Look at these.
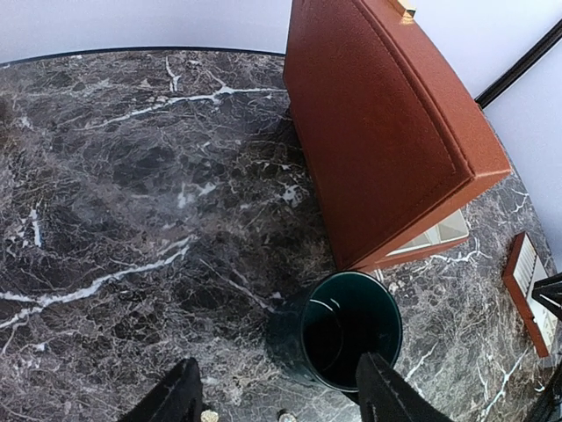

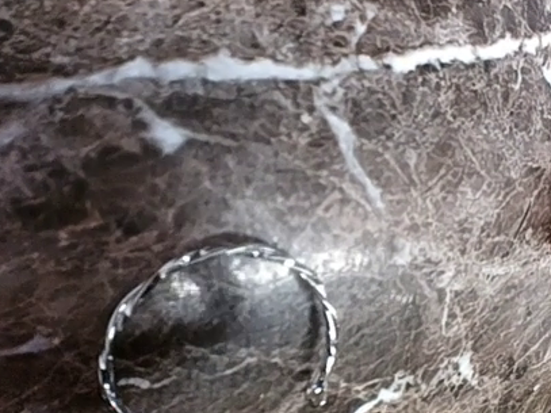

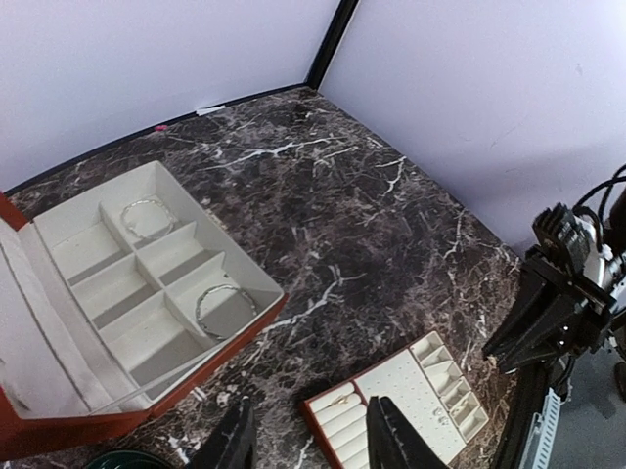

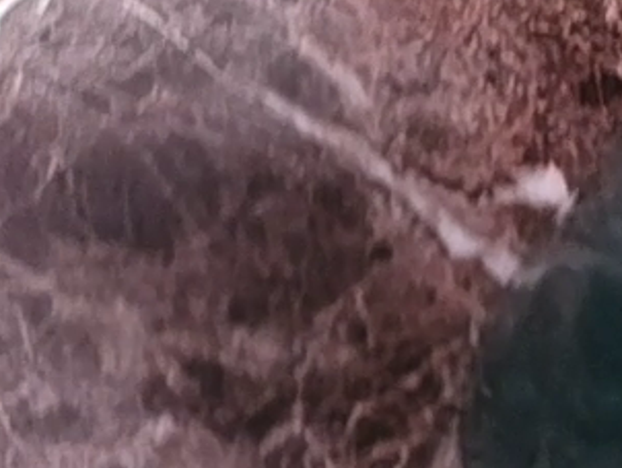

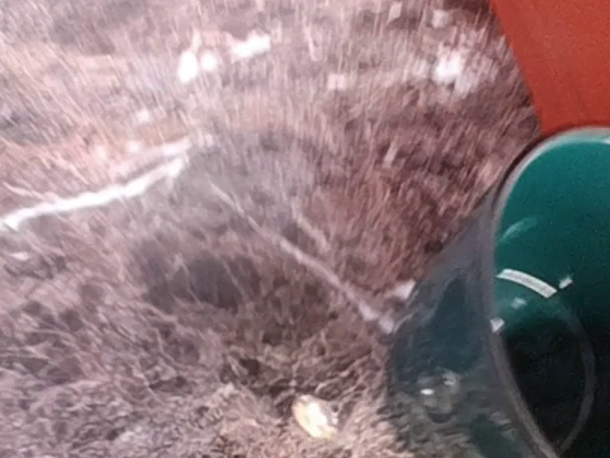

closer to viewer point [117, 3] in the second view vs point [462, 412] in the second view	point [117, 3] in the second view
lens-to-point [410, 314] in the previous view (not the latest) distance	10.3cm
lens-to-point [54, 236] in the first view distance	22.4cm
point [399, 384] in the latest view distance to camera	14.5cm
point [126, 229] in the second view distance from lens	9.7cm
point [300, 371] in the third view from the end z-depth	34.1cm
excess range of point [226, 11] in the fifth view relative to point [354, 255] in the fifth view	4.5cm
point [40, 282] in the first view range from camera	20.4cm
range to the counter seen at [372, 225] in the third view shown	52.6cm
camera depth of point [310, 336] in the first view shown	26.4cm
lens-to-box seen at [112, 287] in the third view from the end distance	31.5cm
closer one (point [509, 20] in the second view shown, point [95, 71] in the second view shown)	point [95, 71] in the second view shown
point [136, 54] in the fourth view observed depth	11.6cm
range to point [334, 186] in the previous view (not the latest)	10.8cm
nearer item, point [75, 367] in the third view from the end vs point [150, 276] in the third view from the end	point [75, 367] in the third view from the end
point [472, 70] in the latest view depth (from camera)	22.6cm
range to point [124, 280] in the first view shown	23.4cm
